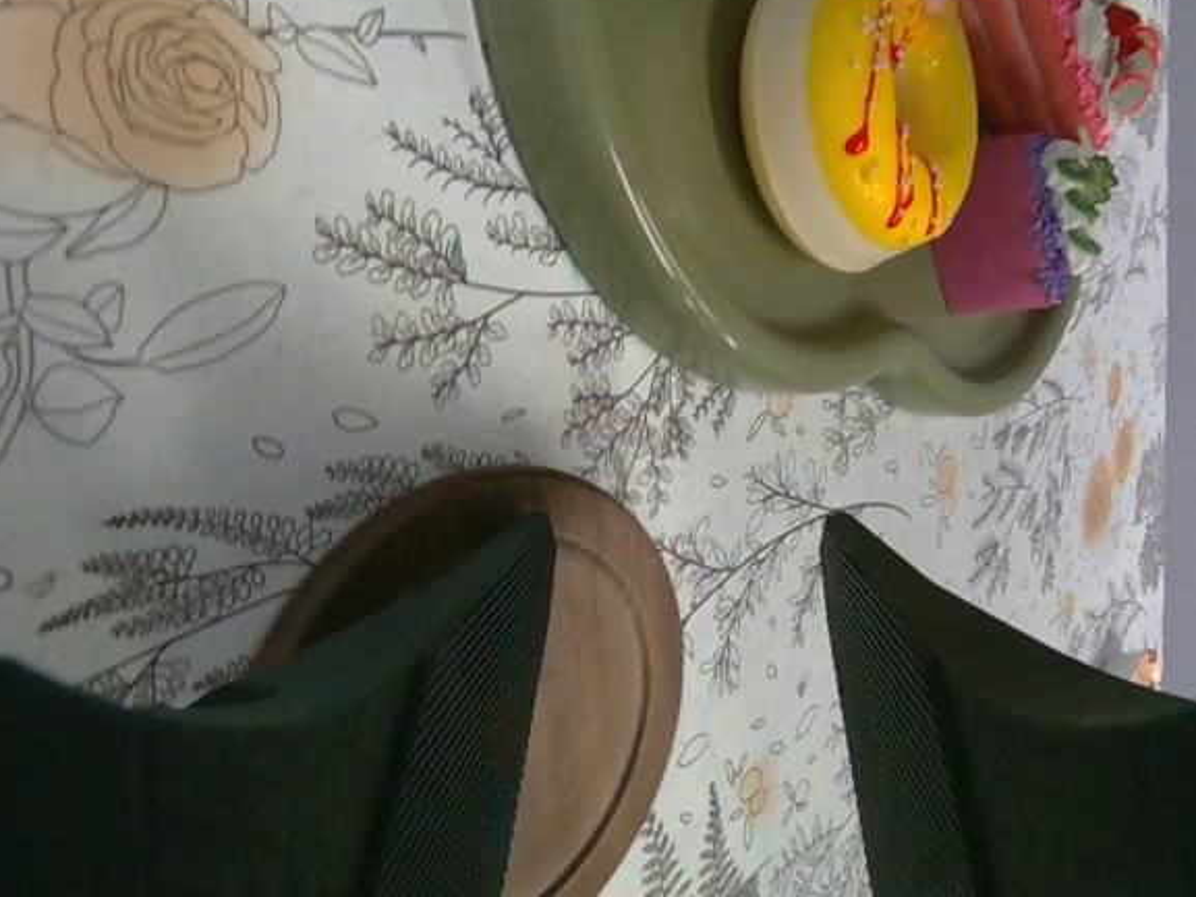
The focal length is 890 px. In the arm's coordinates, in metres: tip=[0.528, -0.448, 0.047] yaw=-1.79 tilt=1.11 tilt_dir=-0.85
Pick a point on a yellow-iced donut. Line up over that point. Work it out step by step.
Yellow-iced donut: at (865, 100)
Going straight down, the gripper lands at: (594, 506)
Gap right in the picture ≈ 0.041 m
Gap up in the picture ≈ 0.078 m
Picture right, in the arm's axes = (cos(yaw), sin(yaw)) = (cos(-1.79), sin(-1.79)) = (-0.217, -0.976)
Picture up, in the arm's axes = (-sin(yaw), cos(yaw)) = (0.976, -0.217)
Move = gap right * picture right + gap up * picture up = 0.041 * (-0.217, -0.976) + 0.078 * (0.976, -0.217) = (0.067, -0.057) m
New position = tip + move = (0.528, -0.448) + (0.067, -0.057) = (0.595, -0.505) m
Distance to move = sqrt(0.067^2 + (-0.057)^2) = 0.088 m
Already lined up (within 0.02 m)? 0.088 >= 0.02, so no
